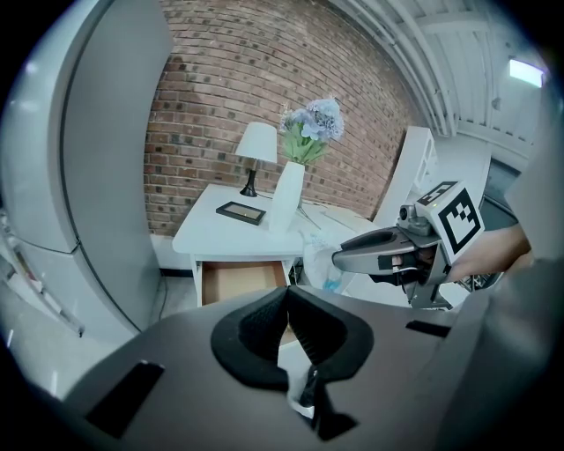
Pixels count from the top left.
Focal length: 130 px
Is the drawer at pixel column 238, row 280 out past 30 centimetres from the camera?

Yes

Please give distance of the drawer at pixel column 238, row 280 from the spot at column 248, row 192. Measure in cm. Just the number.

44.8

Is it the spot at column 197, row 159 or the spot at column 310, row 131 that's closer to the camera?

spot at column 310, row 131

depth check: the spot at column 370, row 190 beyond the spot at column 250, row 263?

Yes

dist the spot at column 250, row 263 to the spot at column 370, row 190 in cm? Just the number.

147.2

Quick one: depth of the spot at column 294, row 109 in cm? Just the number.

68.6

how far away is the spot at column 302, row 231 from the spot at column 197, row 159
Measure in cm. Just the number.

69.2

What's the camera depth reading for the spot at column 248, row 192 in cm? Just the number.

69.7

